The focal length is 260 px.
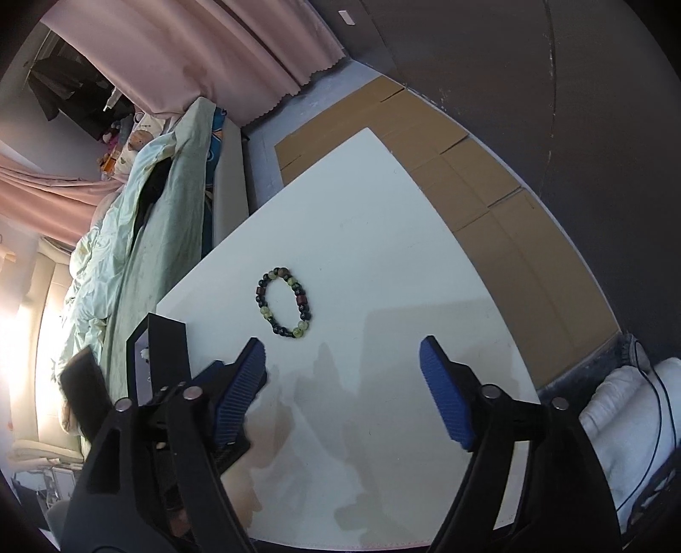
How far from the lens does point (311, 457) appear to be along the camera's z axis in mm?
171

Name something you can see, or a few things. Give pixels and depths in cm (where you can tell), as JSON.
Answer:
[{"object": "box", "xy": [166, 353], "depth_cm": 25.9}, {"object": "bracelet", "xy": [284, 307]}]

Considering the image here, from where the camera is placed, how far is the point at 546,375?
406mm

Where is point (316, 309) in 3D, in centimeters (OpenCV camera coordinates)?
(-2.1, 3.0, 21.6)

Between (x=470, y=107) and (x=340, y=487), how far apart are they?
0.869 meters

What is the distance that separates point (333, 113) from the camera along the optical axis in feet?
3.611

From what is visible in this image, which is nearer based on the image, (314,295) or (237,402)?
(237,402)

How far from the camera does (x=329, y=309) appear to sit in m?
0.209

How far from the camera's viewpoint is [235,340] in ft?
0.838

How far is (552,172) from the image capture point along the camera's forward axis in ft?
1.351

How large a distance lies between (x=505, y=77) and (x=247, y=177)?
47.06 inches

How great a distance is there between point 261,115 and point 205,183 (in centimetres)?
105.7

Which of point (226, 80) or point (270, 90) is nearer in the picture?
point (226, 80)

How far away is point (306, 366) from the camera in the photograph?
0.203 m

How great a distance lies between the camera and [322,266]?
227 mm

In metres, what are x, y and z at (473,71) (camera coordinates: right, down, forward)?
(0.324, -0.493, 0.434)

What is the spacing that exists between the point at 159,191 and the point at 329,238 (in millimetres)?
744

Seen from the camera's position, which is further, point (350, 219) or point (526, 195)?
point (526, 195)
